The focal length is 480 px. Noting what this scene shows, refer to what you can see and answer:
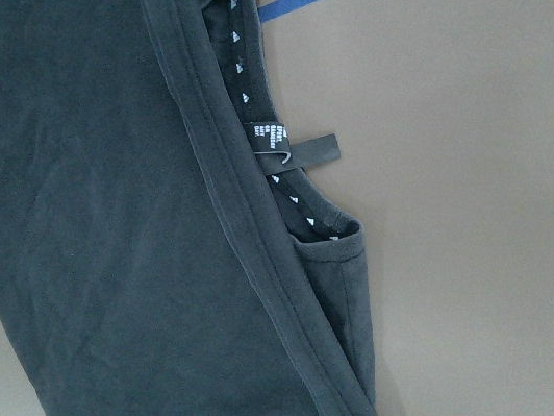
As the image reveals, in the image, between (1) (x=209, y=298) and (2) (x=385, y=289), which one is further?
(1) (x=209, y=298)

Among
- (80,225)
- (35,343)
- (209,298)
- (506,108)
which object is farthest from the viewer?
(35,343)

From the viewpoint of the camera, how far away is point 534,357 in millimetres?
304

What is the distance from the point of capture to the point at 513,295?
300 mm

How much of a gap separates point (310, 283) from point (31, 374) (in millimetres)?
298

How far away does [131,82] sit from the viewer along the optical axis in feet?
1.144

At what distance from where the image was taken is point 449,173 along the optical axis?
0.297 metres

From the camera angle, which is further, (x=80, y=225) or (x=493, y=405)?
(x=80, y=225)

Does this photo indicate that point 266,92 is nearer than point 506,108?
No

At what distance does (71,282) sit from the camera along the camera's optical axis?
0.409m

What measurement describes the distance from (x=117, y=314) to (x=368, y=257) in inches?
8.53

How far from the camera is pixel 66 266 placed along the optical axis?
0.407 meters

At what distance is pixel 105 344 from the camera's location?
41.3 centimetres

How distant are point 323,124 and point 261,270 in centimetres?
11.1

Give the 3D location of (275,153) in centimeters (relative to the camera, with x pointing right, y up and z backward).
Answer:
(-0.1, 3.6, -32.2)

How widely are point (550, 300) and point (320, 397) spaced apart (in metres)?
0.167

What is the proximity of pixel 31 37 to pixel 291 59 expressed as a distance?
209mm

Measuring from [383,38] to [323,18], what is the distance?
0.040 metres

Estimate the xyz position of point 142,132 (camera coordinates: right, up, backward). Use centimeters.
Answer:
(-10.0, 5.6, -35.5)

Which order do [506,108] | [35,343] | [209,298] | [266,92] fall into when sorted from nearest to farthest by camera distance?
[506,108] < [266,92] < [209,298] < [35,343]

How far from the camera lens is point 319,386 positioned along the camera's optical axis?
13.77 inches

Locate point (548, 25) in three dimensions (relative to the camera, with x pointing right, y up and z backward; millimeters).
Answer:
(148, 100, -264)

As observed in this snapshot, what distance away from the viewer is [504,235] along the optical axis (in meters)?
0.294
